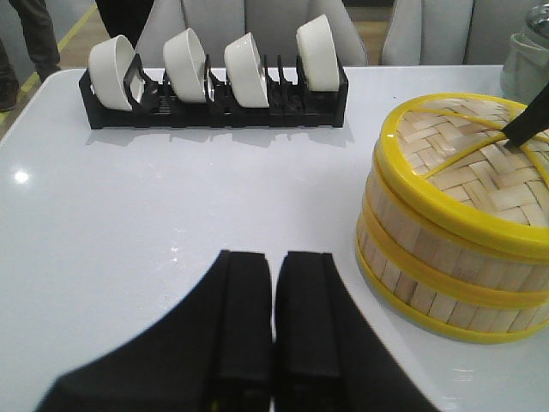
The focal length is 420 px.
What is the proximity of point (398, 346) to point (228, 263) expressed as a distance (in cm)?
34.4

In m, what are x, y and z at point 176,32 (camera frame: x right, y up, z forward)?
(-0.210, 0.328, 0.897)

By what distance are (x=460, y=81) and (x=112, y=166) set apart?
25.98 inches

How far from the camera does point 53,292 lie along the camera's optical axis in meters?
0.432

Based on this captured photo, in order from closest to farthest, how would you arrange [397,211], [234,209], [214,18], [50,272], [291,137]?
[397,211] < [50,272] < [234,209] < [291,137] < [214,18]

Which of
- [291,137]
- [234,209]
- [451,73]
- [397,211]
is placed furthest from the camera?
[451,73]

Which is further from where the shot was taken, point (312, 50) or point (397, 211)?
point (312, 50)

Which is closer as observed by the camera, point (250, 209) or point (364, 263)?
point (364, 263)

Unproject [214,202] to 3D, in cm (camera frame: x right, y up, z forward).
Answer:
(-7.8, -2.0, 54.4)

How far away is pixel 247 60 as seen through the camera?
2.043ft

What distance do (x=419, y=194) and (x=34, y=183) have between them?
0.490 meters

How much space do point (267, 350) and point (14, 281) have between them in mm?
458

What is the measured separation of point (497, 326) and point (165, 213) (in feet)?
1.244

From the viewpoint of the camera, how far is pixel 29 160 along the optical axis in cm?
60.2

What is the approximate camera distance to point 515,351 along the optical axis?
1.300ft

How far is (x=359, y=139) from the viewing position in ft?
2.188

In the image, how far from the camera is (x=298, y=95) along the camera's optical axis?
2.404ft

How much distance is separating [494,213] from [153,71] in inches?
27.26

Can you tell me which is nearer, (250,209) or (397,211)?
(397,211)

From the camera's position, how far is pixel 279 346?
8.4cm

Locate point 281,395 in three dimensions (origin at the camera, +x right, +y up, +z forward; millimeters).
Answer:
(1, -39, 79)

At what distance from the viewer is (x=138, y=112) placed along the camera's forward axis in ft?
2.171

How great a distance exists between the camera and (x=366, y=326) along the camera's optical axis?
86 mm
